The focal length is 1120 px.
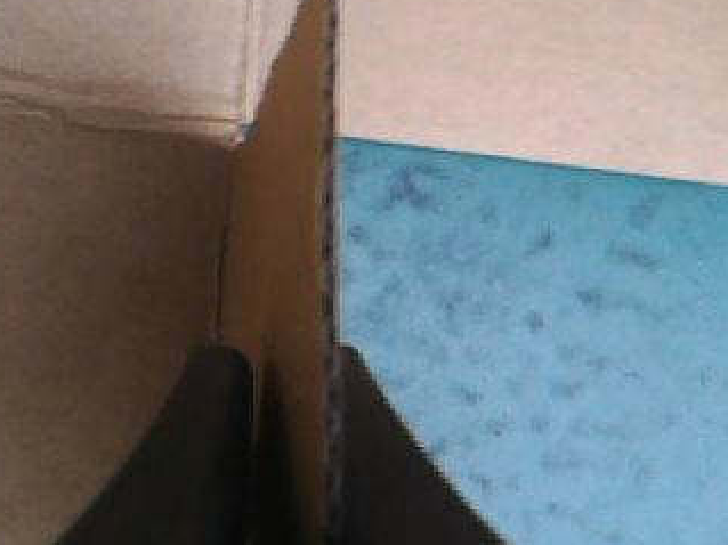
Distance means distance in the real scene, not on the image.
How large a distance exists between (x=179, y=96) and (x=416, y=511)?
0.104 meters

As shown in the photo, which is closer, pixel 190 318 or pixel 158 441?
pixel 158 441

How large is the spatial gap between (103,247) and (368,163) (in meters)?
0.047

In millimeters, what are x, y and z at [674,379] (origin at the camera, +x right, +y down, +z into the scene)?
(57, 19, 219)

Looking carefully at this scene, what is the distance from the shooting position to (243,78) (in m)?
0.180

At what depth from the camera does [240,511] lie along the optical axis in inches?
4.01

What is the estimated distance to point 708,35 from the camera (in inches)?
8.41

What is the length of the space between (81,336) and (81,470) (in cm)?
2.1

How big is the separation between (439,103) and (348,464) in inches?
4.32

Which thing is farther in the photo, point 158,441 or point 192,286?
point 192,286

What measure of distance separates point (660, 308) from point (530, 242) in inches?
1.17

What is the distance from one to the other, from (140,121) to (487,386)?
0.252ft

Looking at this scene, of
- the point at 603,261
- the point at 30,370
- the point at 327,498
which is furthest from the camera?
the point at 603,261

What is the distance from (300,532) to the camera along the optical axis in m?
0.092

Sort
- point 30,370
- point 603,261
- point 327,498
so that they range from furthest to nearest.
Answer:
point 603,261
point 30,370
point 327,498

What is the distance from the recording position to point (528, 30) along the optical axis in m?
0.199

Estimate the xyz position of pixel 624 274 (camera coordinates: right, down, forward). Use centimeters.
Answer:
(4.7, 0.0, 21.3)

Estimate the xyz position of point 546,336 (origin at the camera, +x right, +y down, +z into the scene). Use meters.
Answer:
(0.032, 0.011, 0.208)

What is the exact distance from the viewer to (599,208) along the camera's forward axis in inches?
8.23

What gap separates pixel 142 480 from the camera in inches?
3.61

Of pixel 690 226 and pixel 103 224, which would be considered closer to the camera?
pixel 103 224

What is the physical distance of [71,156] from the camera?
0.171 m

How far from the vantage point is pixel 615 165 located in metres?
0.209
